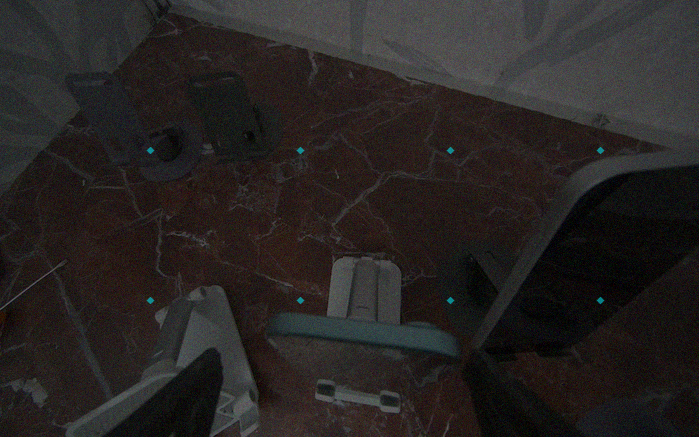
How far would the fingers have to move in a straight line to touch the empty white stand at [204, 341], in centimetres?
18.8
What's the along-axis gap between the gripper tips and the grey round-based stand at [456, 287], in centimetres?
11.6
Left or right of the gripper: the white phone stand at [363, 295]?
right
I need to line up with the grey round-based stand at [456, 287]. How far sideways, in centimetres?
right: 10.5
